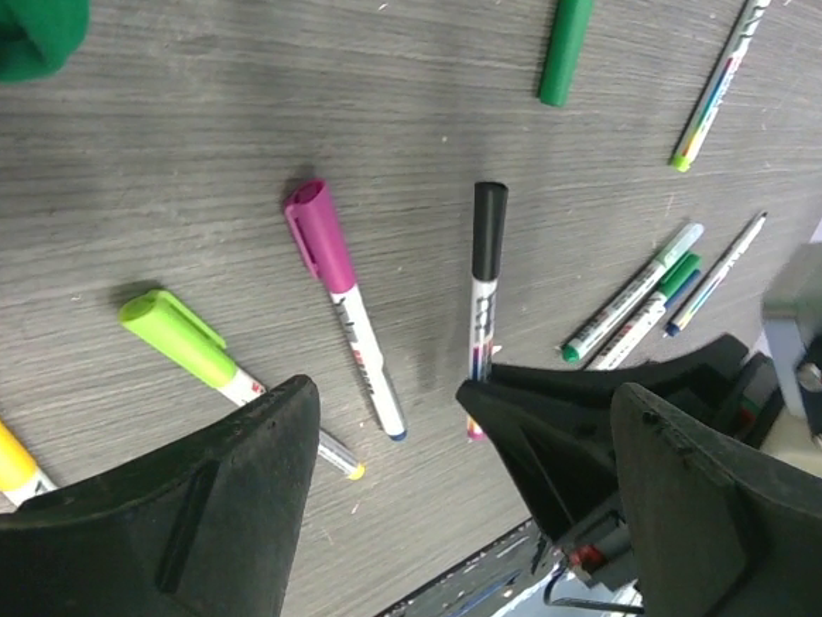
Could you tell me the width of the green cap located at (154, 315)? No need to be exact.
14 mm

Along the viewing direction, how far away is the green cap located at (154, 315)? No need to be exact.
168 mm

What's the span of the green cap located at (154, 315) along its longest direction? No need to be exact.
39 mm

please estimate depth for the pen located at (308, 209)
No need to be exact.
187 mm

